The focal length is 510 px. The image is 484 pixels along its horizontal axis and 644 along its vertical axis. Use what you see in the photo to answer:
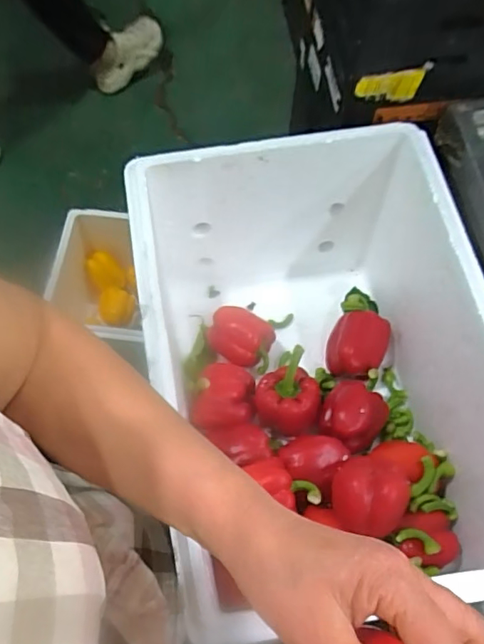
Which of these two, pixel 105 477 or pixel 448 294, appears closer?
pixel 105 477

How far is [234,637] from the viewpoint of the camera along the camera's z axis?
1.230ft

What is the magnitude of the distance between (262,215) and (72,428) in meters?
0.486

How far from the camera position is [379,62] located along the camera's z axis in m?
0.658

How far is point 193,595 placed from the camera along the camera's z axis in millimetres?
389

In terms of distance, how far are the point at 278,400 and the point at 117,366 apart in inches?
13.06

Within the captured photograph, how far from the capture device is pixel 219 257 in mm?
781

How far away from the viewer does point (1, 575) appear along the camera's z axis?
165mm

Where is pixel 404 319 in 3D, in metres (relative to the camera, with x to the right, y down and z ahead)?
(0.221, 0.007, 0.726)

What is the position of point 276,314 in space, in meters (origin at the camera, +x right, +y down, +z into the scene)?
(0.050, 0.000, 0.800)

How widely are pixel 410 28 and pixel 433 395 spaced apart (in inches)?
15.65

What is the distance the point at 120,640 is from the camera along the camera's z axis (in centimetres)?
29.9

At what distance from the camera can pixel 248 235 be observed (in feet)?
2.482

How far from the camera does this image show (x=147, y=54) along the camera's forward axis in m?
1.903

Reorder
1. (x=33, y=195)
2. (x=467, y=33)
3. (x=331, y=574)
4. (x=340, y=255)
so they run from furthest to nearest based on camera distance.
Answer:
(x=33, y=195) > (x=340, y=255) > (x=467, y=33) > (x=331, y=574)

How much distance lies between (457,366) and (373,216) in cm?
26.9

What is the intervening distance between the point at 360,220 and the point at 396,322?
15.1 centimetres

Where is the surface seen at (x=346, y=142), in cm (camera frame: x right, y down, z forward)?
(12.0, -19.6, 66.3)

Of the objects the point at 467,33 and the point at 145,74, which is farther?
the point at 145,74

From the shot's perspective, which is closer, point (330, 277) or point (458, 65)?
point (458, 65)

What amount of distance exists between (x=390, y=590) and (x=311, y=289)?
620 mm

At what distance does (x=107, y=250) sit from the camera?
1392 millimetres

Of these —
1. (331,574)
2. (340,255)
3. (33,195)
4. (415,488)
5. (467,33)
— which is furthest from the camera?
(33,195)
